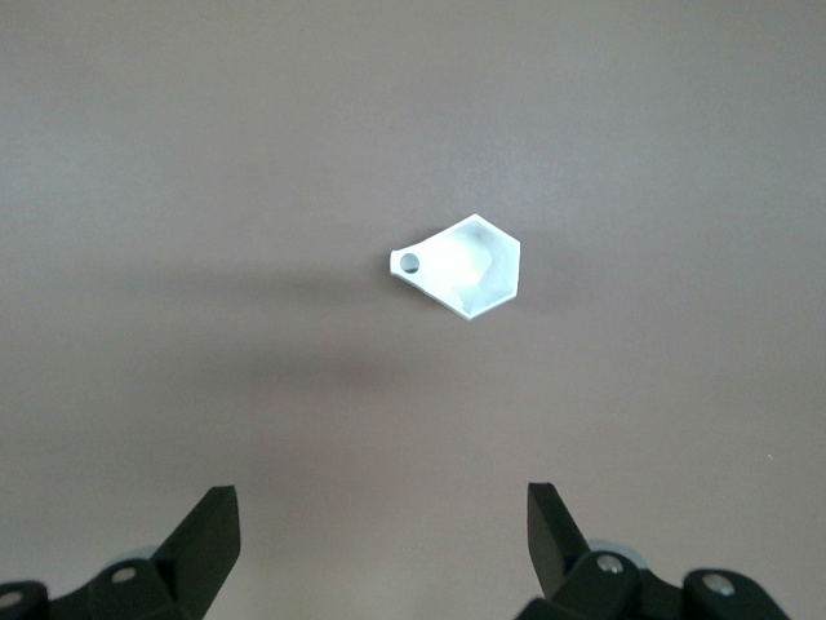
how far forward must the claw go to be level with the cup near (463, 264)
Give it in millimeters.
342 millimeters along the approach axis.
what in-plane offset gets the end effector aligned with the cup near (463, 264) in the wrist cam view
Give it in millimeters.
You'd go 61 millimeters to the right and 68 millimeters up.
